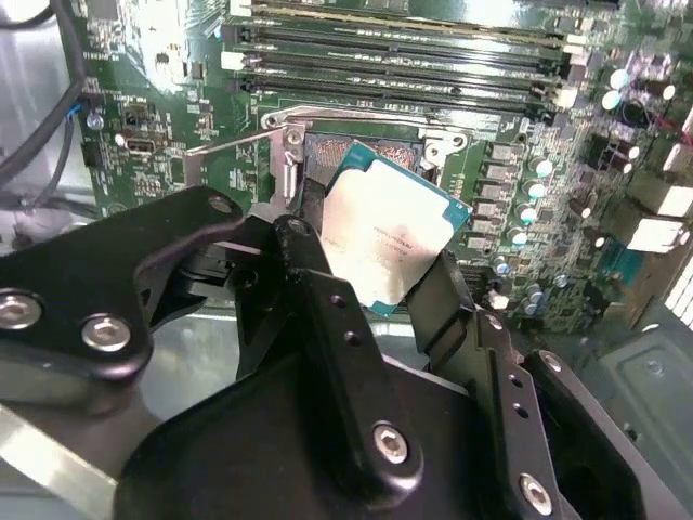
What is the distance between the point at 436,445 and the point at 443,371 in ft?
0.144

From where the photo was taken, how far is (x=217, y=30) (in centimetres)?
19.3

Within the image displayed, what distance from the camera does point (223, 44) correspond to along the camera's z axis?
0.614ft

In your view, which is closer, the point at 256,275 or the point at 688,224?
the point at 256,275

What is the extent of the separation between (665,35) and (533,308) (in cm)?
15.3

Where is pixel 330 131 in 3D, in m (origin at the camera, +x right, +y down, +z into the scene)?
(-0.007, -0.063, 0.214)

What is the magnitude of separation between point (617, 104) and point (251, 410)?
0.228 meters

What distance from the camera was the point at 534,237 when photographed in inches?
9.74

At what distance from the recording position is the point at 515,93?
8.03 inches

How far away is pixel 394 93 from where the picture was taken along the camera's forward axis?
0.205 metres

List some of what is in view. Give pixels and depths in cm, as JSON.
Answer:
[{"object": "cpu", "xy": [389, 244], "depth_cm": 14.4}]

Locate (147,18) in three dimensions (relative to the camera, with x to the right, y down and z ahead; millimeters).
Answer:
(-89, -108, 191)

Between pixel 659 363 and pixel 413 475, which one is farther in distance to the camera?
pixel 659 363

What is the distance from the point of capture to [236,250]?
0.357ft

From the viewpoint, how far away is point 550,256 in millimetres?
253

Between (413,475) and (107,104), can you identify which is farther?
(107,104)

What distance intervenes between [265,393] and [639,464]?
79 mm

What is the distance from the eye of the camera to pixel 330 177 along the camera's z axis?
0.225m
